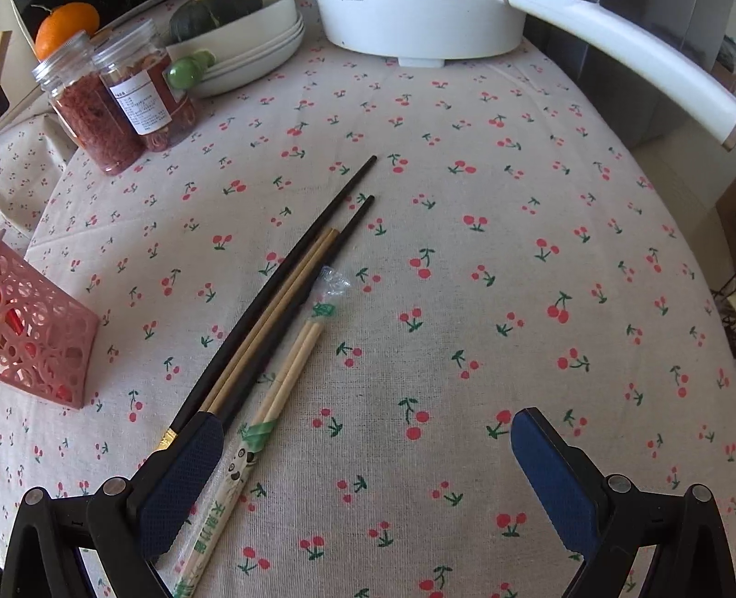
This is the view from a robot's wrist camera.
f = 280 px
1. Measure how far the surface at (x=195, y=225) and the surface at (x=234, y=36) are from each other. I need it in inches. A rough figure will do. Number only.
7
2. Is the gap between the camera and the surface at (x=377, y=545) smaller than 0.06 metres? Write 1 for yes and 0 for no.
0
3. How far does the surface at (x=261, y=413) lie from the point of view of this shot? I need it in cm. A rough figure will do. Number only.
15
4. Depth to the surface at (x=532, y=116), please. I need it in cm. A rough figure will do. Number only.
22
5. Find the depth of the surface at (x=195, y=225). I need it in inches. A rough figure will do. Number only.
8
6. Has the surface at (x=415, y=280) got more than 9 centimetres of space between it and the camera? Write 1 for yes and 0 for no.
1
